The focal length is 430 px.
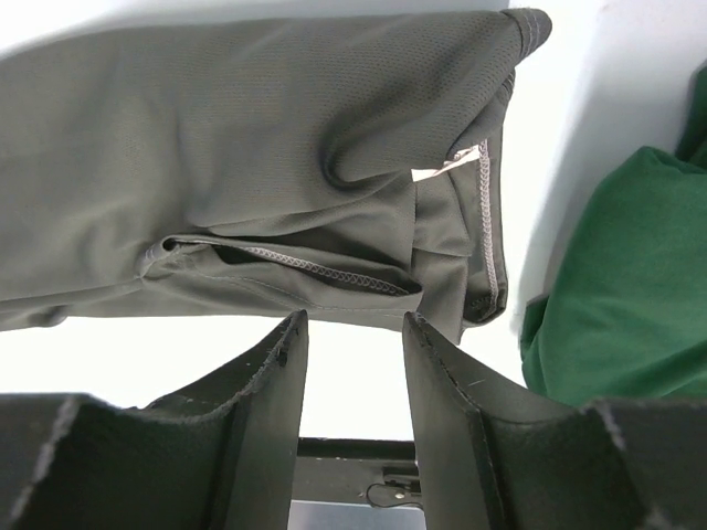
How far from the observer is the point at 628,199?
158 millimetres

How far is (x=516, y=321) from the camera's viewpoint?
270mm

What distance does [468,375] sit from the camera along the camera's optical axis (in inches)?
3.49

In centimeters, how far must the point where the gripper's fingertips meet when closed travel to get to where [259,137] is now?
7.1

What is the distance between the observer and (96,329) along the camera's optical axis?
0.323m

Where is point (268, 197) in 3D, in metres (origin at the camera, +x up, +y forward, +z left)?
(0.026, 0.157, 0.033)

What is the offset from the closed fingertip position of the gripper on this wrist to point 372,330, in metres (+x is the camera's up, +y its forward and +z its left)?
(-0.025, 0.141, -0.011)

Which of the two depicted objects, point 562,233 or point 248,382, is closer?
point 248,382

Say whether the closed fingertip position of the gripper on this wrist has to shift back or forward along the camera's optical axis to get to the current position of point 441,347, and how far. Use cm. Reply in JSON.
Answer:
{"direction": "back", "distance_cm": 4.3}

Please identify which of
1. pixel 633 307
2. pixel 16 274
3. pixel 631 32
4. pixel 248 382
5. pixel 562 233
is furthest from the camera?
pixel 16 274

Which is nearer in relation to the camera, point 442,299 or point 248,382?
point 248,382

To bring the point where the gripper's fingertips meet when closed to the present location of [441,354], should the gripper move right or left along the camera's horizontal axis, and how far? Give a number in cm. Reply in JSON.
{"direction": "right", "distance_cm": 2.0}

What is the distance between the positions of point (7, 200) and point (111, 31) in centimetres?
11.7

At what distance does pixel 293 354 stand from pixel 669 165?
0.473ft

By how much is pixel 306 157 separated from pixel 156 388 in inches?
12.64

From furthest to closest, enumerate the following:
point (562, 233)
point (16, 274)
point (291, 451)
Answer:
point (16, 274)
point (562, 233)
point (291, 451)

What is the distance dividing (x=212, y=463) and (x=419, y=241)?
17.3 cm

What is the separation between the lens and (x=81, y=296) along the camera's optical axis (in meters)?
0.270

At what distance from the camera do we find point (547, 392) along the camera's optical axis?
0.765 feet

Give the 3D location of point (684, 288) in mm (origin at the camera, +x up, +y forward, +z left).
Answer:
(-8, 171, -130)

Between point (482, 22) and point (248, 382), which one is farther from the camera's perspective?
point (482, 22)

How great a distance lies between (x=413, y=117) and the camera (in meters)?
0.131

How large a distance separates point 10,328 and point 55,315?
2.46 inches

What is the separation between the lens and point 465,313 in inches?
9.82

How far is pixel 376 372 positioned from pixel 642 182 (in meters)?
0.223

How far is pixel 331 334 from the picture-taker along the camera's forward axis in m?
0.297

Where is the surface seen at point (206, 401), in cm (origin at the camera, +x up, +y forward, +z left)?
(-2.3, 7.3, 2.6)
